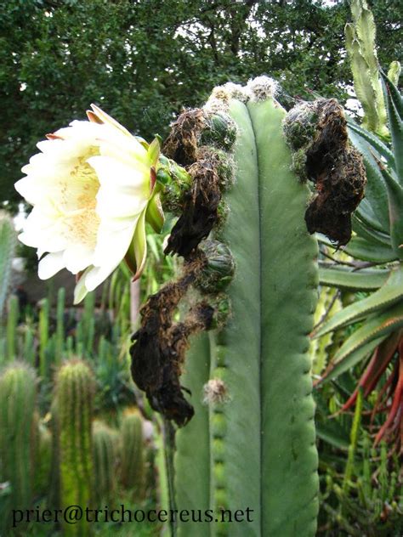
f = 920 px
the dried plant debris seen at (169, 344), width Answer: 4.7cm
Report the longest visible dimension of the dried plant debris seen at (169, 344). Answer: 13.5cm
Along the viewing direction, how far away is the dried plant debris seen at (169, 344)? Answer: 75.7cm
